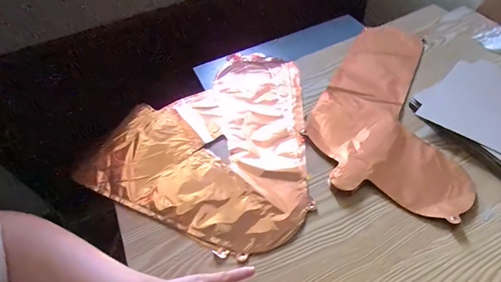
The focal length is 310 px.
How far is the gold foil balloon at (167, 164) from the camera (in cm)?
51.8
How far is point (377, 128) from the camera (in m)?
0.515
